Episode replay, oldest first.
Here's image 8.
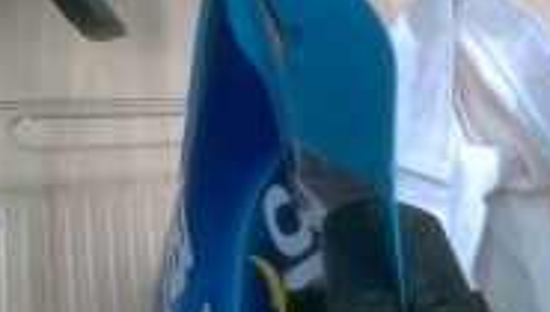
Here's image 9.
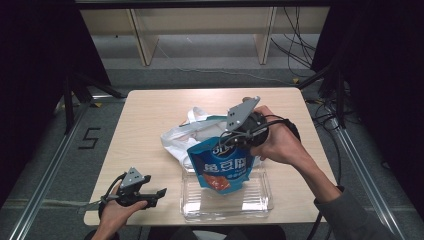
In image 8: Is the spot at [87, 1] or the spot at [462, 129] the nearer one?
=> The spot at [87, 1]
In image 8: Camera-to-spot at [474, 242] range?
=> ~333 mm
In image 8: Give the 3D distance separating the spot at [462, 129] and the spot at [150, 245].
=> ~188 mm
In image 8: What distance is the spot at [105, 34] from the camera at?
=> ~329 mm
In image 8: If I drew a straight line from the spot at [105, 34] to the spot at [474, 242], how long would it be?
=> ~215 mm
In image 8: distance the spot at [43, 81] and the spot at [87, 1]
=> ~76 mm
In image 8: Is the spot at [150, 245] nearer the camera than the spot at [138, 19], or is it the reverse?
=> The spot at [150, 245]
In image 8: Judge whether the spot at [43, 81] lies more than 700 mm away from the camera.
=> No
